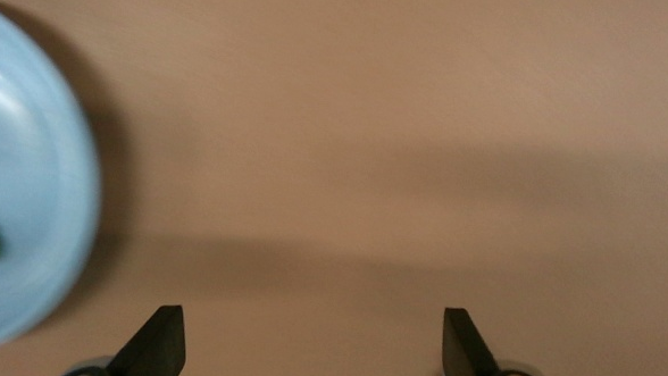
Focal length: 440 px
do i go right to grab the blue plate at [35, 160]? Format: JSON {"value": false}
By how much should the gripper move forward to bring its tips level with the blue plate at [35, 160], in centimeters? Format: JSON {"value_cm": 8.3}
